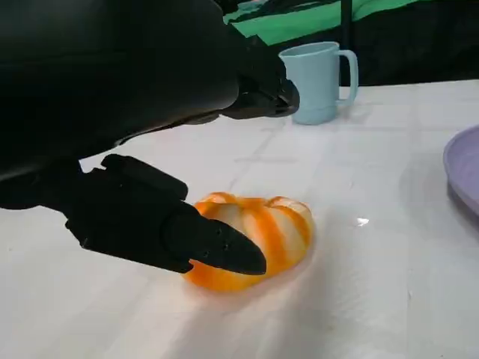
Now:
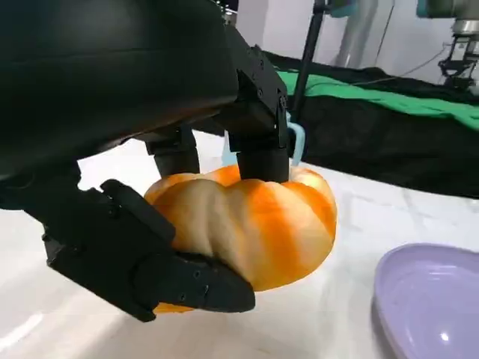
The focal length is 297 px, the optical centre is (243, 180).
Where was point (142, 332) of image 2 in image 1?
hidden
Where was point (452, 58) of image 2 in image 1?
out of view
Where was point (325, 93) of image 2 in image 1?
[376, 9]
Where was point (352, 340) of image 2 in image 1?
[430, 209]
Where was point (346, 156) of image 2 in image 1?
[412, 69]
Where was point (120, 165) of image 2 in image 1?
[206, 135]
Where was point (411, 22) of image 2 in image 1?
out of view
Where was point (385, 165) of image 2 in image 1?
[461, 64]
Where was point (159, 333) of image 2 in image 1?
hidden
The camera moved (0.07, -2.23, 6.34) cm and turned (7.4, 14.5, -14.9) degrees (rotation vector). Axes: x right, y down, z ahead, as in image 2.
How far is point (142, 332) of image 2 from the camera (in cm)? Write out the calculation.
Match in image 1: hidden, so can't triangulate
Depth ≈ 17.8 cm
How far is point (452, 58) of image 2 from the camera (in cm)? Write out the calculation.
Match in image 1: out of view, so can't triangulate
Depth ≈ 95.1 cm
